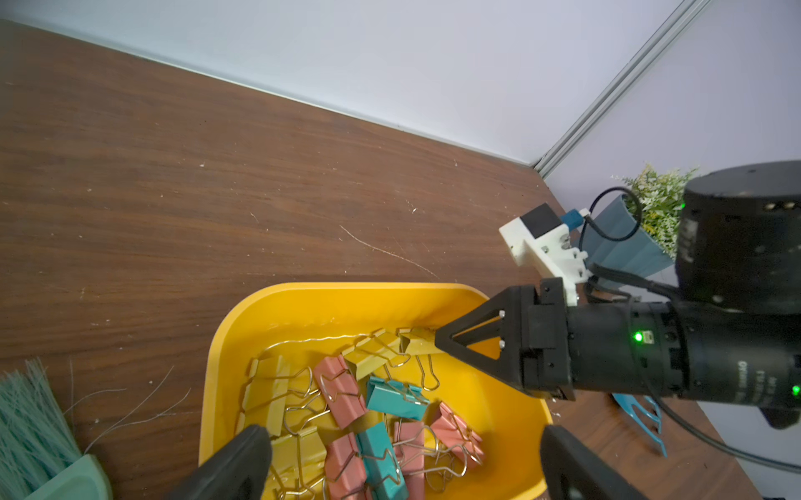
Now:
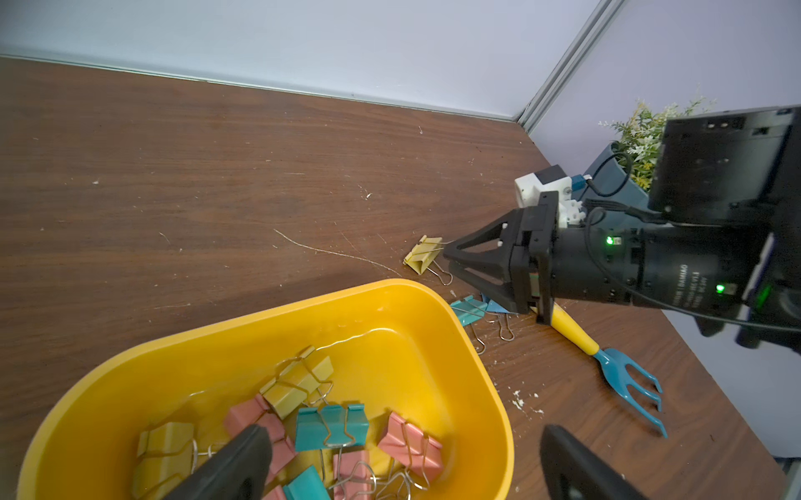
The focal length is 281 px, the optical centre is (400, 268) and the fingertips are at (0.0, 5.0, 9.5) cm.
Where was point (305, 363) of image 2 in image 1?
[378, 340]
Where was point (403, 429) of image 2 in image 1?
[453, 416]
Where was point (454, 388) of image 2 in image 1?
[495, 395]
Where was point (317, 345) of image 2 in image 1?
[387, 328]
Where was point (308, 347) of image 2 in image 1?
[380, 328]
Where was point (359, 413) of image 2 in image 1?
[418, 393]
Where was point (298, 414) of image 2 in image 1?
[370, 380]
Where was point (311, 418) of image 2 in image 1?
[381, 385]
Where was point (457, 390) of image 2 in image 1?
[497, 397]
